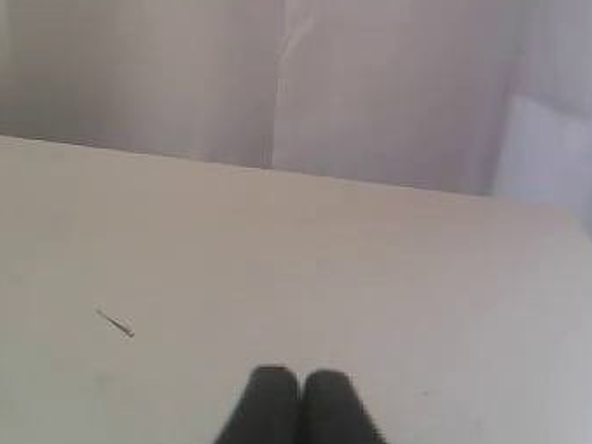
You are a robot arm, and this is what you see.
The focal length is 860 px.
proximity winner the spot at (x=475, y=247) vs the spot at (x=496, y=429)	The spot at (x=496, y=429).
closer: the spot at (x=435, y=298) or the spot at (x=255, y=144)	The spot at (x=435, y=298).
sensor-to-spot at (x=79, y=336) distance	49 centimeters.
farthest of the spot at (x=470, y=149) and the spot at (x=474, y=247)	The spot at (x=470, y=149).
estimated 3D distance, the spot at (x=79, y=336) to the spot at (x=496, y=429)	24 centimeters.
